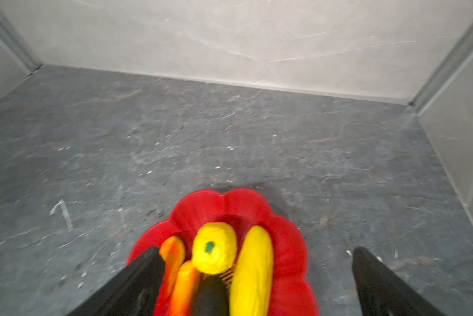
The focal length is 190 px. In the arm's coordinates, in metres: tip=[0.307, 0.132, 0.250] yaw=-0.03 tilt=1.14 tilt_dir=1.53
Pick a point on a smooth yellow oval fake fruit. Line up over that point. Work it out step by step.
Smooth yellow oval fake fruit: at (252, 278)
Spot straight below the gripper: (254, 287)
Gap right in the image ≈ -0.002 m
Gap up in the image ≈ 0.008 m
Image right, in the arm's axes = (cos(yaw), sin(yaw)) = (cos(-0.03), sin(-0.03)) = (1.000, -0.030)
Image up, in the arm's axes = (-sin(yaw), cos(yaw)) = (0.030, 1.000)
Move = gap right · image right + gap up · image up = -0.002 · (1.000, -0.030) + 0.008 · (0.030, 1.000) = (-0.002, 0.008) m
New position = tip + move = (0.307, 0.132) + (-0.002, 0.008) = (0.305, 0.140) m
Distance to move = √((-0.002)² + 0.008²) = 0.008 m
Lined up before the move (within 0.02 m)? 0.008 < 0.02, so yes
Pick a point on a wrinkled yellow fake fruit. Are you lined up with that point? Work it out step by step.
Wrinkled yellow fake fruit: at (214, 244)
Spot straight below the gripper: (254, 287)
Gap right in the image ≈ -0.053 m
Gap up in the image ≈ 0.042 m
Image right, in the arm's axes = (cos(yaw), sin(yaw)) = (cos(-0.03), sin(-0.03)) = (1.000, -0.030)
Image up, in the arm's axes = (-sin(yaw), cos(yaw)) = (0.030, 1.000)
Move = gap right · image right + gap up · image up = -0.053 · (1.000, -0.030) + 0.042 · (0.030, 1.000) = (-0.052, 0.044) m
New position = tip + move = (0.307, 0.132) + (-0.052, 0.044) = (0.255, 0.176) m
Distance to move = √((-0.052)² + 0.044²) = 0.068 m
Lined up (within 0.02 m)? 0.068 ≥ 0.02, so no
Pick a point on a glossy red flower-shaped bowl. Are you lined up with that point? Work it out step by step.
Glossy red flower-shaped bowl: at (239, 207)
Spot straight below the gripper: (254, 287)
Gap right in the image ≈ -0.026 m
Gap up in the image ≈ 0.103 m
Image right, in the arm's axes = (cos(yaw), sin(yaw)) = (cos(-0.03), sin(-0.03)) = (1.000, -0.030)
Image up, in the arm's axes = (-sin(yaw), cos(yaw)) = (0.030, 1.000)
Move = gap right · image right + gap up · image up = -0.026 · (1.000, -0.030) + 0.103 · (0.030, 1.000) = (-0.023, 0.104) m
New position = tip + move = (0.307, 0.132) + (-0.023, 0.104) = (0.284, 0.236) m
Distance to move = √((-0.023)² + 0.104²) = 0.107 m
Lined up (within 0.02 m)? 0.107 ≥ 0.02, so no
